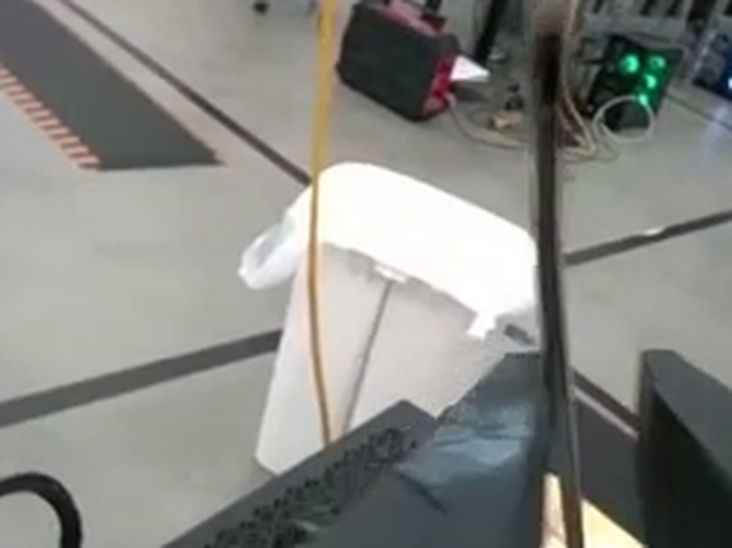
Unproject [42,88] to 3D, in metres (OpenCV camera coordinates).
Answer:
(-1.079, -0.629, 3.328)

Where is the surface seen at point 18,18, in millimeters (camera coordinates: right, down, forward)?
(-1338, -1000, 3844)

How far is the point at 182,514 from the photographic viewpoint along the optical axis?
183.2cm

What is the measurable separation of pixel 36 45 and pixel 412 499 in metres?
3.877

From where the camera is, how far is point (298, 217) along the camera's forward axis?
171.4cm

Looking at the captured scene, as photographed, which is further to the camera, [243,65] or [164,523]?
[243,65]

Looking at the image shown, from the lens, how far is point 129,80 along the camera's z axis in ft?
11.878

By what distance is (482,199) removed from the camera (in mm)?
3566

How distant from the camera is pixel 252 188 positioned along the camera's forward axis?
312.5 cm

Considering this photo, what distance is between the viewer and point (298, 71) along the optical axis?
4265 millimetres

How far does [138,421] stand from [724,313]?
2.156 m

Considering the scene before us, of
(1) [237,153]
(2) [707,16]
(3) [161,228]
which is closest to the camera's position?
(3) [161,228]

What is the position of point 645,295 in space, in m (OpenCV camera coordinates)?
(0.985, 0.077, 3.235)

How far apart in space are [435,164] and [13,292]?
6.170ft

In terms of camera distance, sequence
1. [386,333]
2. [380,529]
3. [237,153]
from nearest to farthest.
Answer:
[380,529] < [386,333] < [237,153]

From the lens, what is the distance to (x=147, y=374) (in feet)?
7.122

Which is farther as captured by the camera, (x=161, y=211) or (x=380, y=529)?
(x=161, y=211)

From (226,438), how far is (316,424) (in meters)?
0.288

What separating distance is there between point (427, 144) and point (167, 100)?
3.433ft

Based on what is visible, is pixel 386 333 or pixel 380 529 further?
pixel 386 333

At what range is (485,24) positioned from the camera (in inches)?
173.59

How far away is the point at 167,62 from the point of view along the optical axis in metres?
3.901

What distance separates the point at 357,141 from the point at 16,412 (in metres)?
2.034
